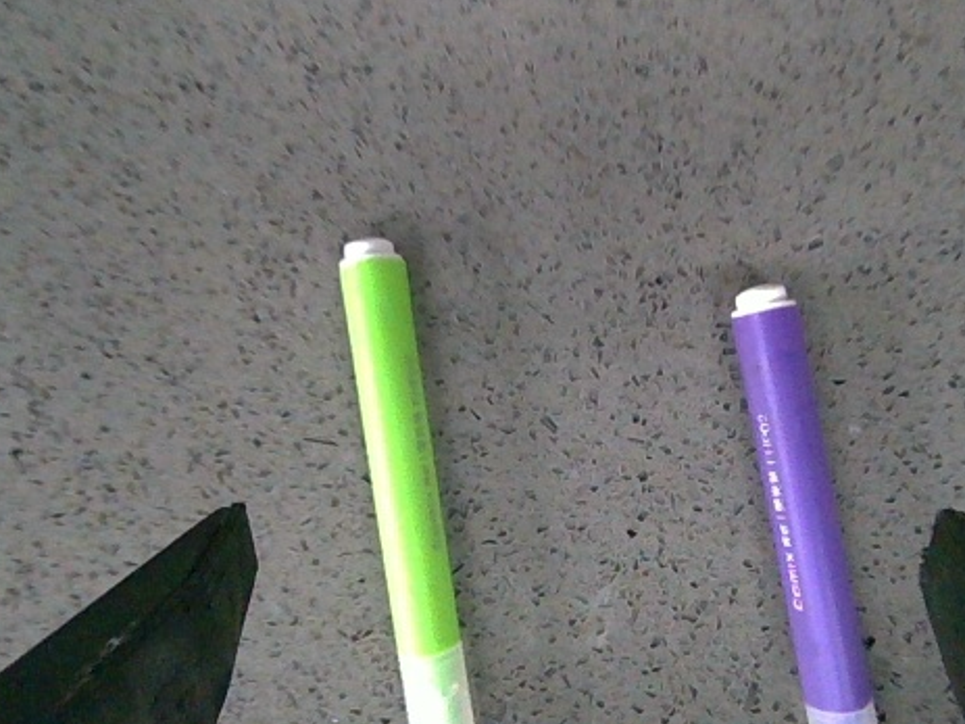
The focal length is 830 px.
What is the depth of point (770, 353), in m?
0.187
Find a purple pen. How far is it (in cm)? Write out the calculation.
Position in the image: (768, 324)
Edge pixels: (782, 579), (845, 567)
Size in pixels = √((845 - 782)² + (579 - 567)²) = 64 px
Real size ≈ 1.4 cm
Distance = focal length × real size / size in pixels = 830 × 1.4 / 64 = 18.2 cm
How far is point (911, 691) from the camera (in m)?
0.189
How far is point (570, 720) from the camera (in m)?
0.194
